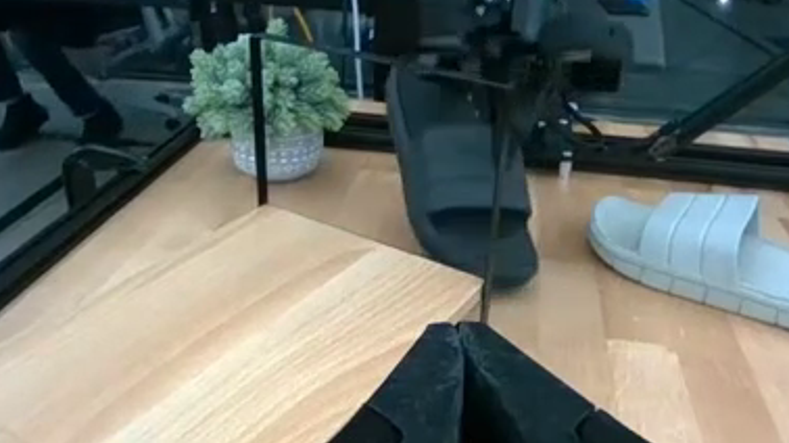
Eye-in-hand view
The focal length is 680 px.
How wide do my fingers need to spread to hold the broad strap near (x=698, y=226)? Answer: Approximately 0.068 meters.
